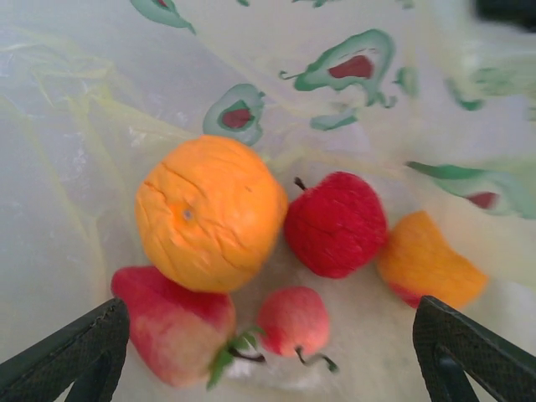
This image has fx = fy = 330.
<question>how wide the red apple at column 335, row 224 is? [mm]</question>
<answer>64</answer>
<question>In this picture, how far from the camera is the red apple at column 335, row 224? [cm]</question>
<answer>19.1</answer>
